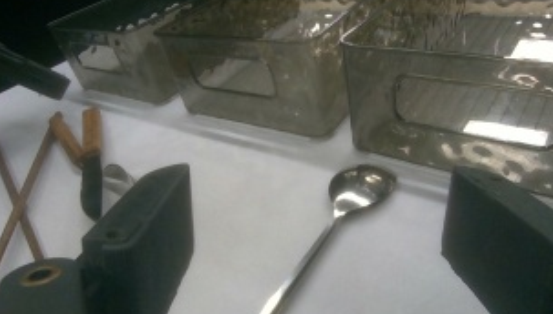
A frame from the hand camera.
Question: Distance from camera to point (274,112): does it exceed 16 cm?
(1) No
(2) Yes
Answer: 2

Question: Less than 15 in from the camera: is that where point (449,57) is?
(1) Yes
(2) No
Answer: 1

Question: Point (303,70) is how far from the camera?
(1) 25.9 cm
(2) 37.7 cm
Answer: 1

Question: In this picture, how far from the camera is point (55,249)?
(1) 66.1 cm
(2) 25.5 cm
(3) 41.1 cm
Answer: 2

